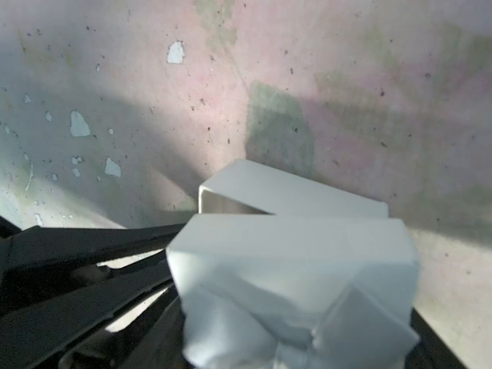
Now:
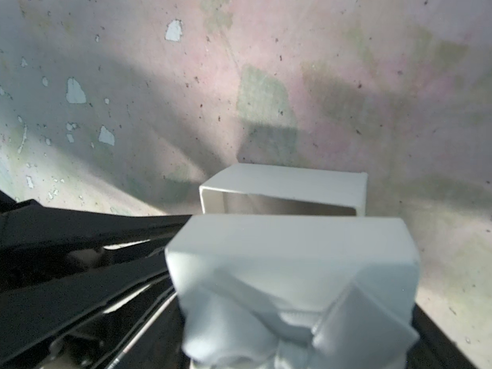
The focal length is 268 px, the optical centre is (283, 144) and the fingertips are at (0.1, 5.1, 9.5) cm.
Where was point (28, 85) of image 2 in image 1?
[32, 121]
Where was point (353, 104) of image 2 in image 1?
[376, 114]
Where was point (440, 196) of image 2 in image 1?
[484, 211]
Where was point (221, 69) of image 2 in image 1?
[228, 88]
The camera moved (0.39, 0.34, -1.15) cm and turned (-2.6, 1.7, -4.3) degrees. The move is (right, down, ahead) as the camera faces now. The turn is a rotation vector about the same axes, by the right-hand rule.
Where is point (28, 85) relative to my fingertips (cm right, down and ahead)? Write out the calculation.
Match in image 1: (32, 121)
Lens distortion: small
Without the rotation = (32, 121) rotated by (2.6, -1.7, 4.3) degrees = (18, 88)
Parallax in x = 18 − 28 = -10 px
Pixels from centre = 18 − 283 = -265 px
Depth = (focal length × move right − pixels from centre × move ahead) / parallax = (268 × 0.39 − (-265) × (-1.15)) / (-10) = (104.52 − 304.75) / (-10) = -200.23 / (-10) = 20.0 cm
Right of the camera ≈ -19.1 cm
Down from the camera ≈ -4.2 cm
From the fingertips = (right, down, depth) − fingertips = (-19.1, -4.2, 20.0) − (0.1, 5.1, 9.5) = (-19.2, -9.3, 10.5) cm
Between the fingers? no
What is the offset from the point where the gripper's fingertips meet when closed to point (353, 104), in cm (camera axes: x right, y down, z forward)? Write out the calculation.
Match in image 1: (376, 114)
Lens distortion: small
Without the rotation = (376, 114) rotated by (2.6, -1.7, 4.3) degrees = (370, 109)
Parallax in x = 370 − 353 = 17 px
Pixels from centre = 370 − 283 = 87 px
Depth = (focal length × move right − pixels from centre × move ahead) / parallax = (268 × 0.39 − 87 × (-1.15)) / 17 = (104.52 − (-100.05)) / 17 = 204.57 / 17 = 12.0 cm
Right of the camera = (x − centre x) × depth / focal length = (353 − 283) × 12.0 / 268 = 3.1 cm
Down from the camera = (y − centre y) × depth / focal length = (104 − 144) × 12.0 / 268 = -1.8 cm
From the fingertips = (right, down, depth) − fingertips = (3.1, -1.8, 12.0) − (0.1, 5.1, 9.5) = (3.0, -6.9, 2.5) cm
Between the fingers? no
